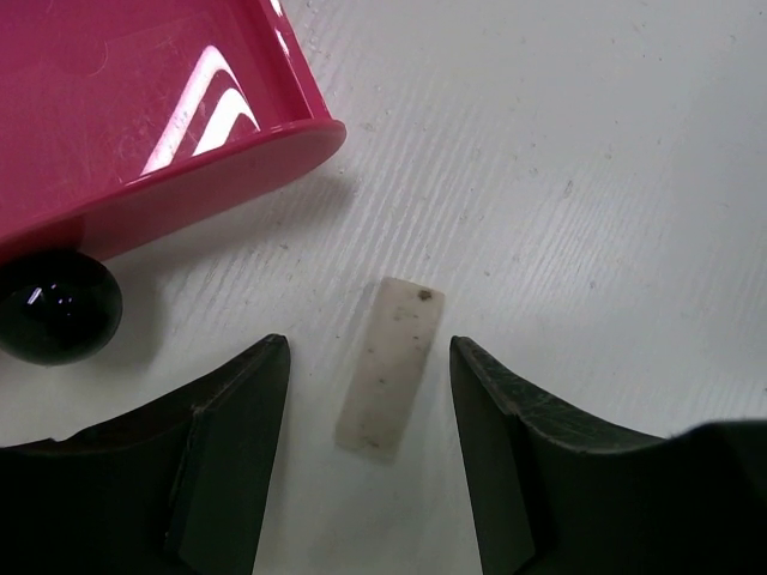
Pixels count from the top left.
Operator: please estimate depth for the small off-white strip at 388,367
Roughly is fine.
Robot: 16 cm
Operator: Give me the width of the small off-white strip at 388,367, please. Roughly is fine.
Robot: 2 cm
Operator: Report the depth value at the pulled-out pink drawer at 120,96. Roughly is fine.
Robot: 15 cm
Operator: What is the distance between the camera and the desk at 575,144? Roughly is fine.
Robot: 17 cm
